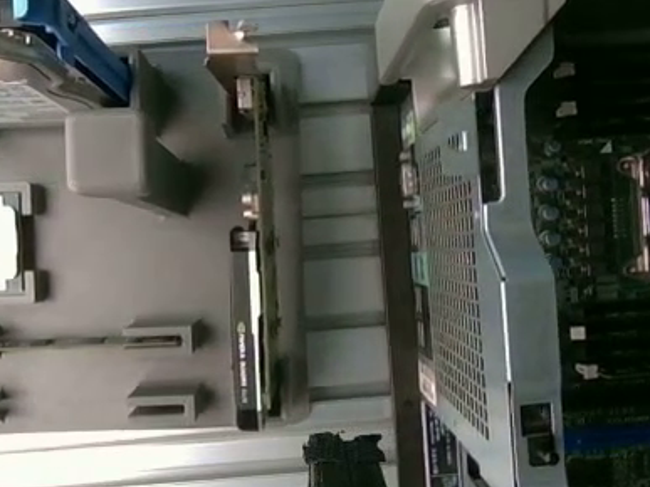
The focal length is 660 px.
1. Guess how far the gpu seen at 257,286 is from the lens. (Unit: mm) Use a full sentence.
From where the picture was taken, the gpu seen at 257,286 is about 288 millimetres away.
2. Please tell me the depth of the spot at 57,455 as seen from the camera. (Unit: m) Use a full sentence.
The camera is separated from the spot at 57,455 by 0.366 metres.
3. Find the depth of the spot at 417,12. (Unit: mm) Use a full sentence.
The estimated depth of the spot at 417,12 from the camera is 224 millimetres.
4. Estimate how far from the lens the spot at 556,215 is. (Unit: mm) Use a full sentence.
The distance between the lens and the spot at 556,215 is 352 millimetres.
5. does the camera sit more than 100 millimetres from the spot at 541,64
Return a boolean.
true
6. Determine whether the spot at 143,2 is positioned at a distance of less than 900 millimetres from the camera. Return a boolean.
true
